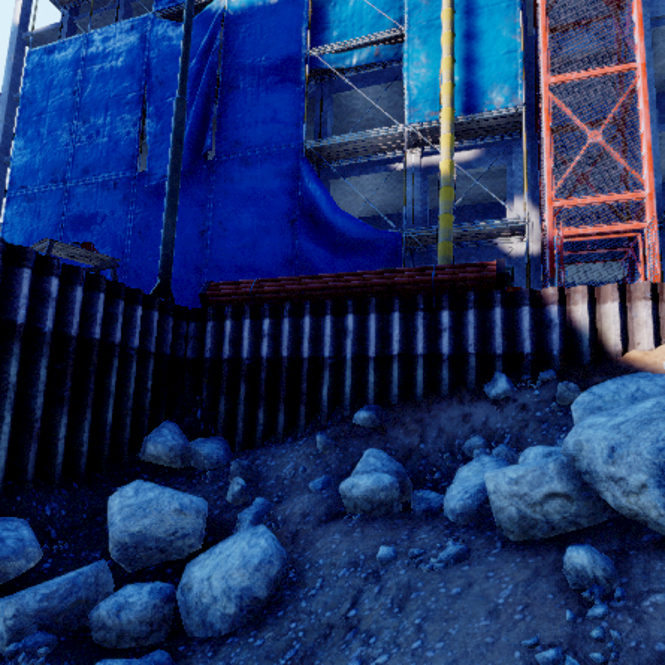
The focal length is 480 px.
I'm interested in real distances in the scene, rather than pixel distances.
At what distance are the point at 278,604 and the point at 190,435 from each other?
6041mm

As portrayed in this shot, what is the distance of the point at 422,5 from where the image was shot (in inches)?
715

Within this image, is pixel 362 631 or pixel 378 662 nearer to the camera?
pixel 378 662

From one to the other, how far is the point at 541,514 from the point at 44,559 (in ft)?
22.5

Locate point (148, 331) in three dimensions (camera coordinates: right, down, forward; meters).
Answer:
(-3.96, -0.01, 10.46)

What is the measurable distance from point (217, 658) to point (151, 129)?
21.7 metres

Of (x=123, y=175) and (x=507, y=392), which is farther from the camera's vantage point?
(x=123, y=175)

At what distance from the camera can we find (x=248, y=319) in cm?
1108

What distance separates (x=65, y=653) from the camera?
4.92 meters

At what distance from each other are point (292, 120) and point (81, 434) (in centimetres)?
1492

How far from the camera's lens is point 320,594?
16.6 feet

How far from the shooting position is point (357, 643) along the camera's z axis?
403 cm

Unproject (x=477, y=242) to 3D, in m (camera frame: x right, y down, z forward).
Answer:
(5.36, -3.28, 17.63)

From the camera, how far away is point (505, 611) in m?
3.62

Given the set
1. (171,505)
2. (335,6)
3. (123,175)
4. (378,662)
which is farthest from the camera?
(123,175)

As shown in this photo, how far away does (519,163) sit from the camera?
17.5m

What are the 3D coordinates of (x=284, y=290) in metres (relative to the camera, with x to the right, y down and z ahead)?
(-1.09, -0.94, 11.03)

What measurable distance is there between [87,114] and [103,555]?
22.7 m

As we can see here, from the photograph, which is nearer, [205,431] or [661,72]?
[205,431]

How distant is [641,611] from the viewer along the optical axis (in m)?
3.09

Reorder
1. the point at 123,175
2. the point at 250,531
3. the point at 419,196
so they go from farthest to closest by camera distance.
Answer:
the point at 123,175, the point at 419,196, the point at 250,531

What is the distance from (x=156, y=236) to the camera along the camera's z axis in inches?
810

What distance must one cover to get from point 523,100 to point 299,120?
824 centimetres
